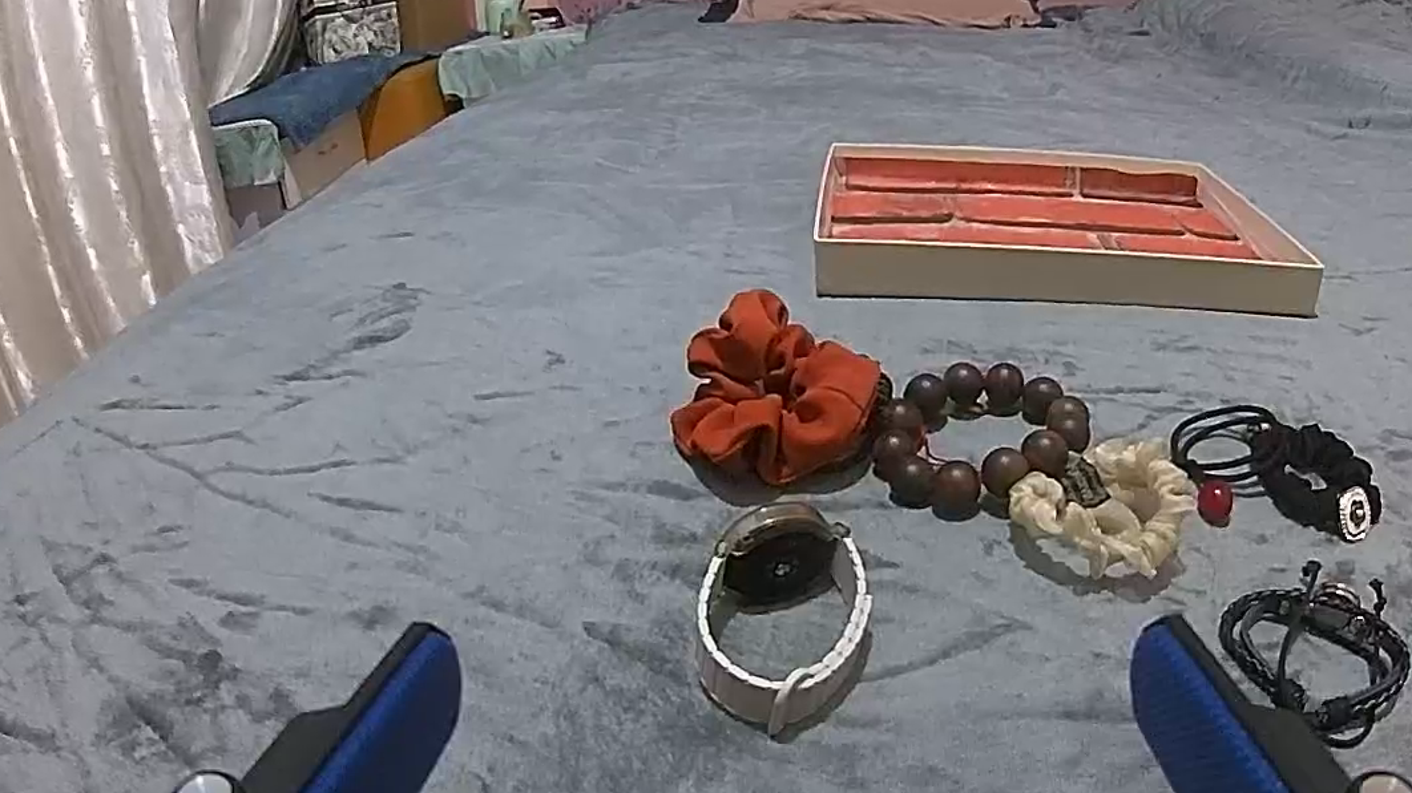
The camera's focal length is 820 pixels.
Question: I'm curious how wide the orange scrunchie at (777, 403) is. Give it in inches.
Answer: 3.3 in.

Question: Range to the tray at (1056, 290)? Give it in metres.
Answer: 0.472 m.

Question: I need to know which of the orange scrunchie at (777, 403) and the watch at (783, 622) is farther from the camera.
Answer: The orange scrunchie.

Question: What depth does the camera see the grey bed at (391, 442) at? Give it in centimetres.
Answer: 36.5 cm.

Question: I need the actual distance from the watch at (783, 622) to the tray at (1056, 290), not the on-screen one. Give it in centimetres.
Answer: 28.9 cm.

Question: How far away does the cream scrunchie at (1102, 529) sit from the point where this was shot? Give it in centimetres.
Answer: 29.5 cm.

